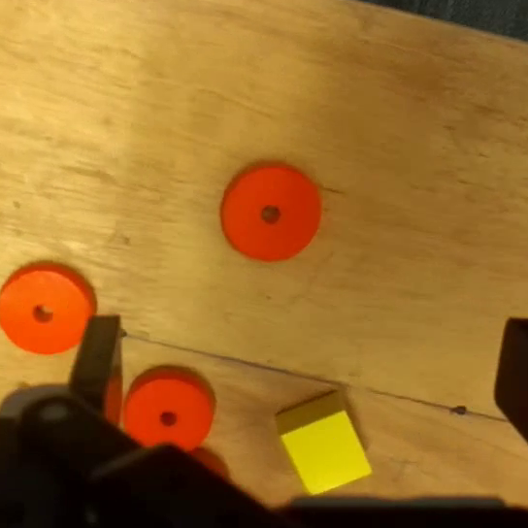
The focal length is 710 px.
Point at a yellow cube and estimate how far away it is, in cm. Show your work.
Pixel: (324, 445)
Endpoints: (305, 401), (338, 486)
Apparent span = sqrt((338 - 305)^2 + (486 - 401)^2) = 91 px
Real span ≈ 3.6 cm
Depth = focal length * real span / apparent span = 710 * 3.6 / 91 = 28.1 cm
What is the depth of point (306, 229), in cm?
25.9
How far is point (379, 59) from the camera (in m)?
0.249
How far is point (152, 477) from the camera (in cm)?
9.1
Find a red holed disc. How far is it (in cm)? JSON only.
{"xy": [169, 404], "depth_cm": 28.4}
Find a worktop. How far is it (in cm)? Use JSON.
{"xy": [139, 97], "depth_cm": 25.5}
